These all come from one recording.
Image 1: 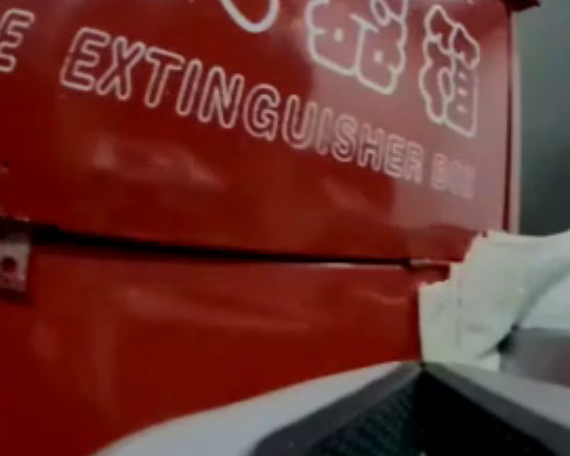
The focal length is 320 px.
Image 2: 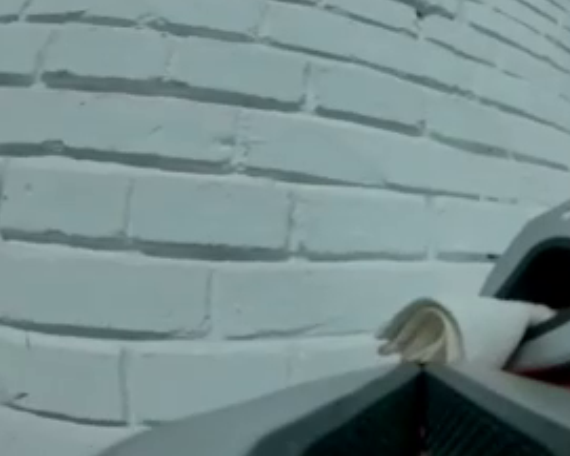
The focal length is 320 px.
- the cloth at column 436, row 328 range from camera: 138mm
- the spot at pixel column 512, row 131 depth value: 302mm
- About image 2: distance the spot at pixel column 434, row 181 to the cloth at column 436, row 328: 183mm
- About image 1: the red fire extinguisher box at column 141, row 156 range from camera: 92mm
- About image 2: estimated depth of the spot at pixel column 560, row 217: 139mm
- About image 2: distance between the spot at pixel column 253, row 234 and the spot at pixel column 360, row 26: 242mm
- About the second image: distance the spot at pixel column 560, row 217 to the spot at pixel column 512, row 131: 226mm
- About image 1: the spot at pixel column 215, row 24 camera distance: 95mm
